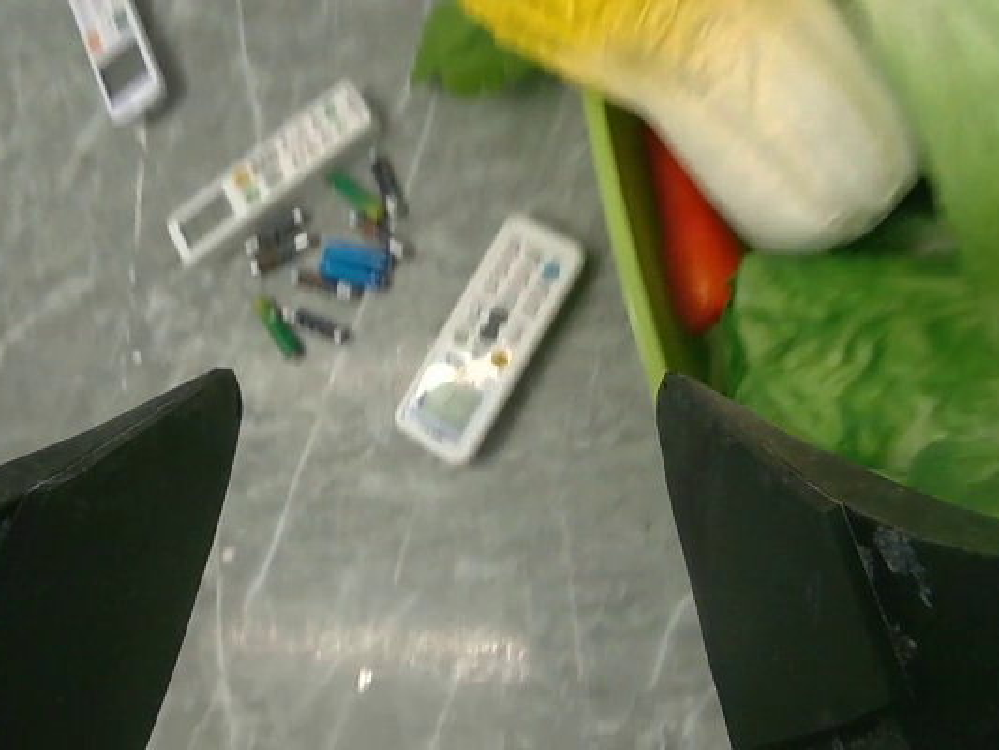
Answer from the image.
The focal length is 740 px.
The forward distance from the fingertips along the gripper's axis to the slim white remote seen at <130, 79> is 13.7 inches.
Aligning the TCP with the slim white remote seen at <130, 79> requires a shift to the left.
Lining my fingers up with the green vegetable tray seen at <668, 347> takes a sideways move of 3.5 inches right.
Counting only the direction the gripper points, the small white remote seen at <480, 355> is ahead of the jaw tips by 5.6 inches.
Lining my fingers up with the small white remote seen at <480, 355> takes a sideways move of 0.4 inches right.
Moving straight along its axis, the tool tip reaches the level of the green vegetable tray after 4.0 inches.
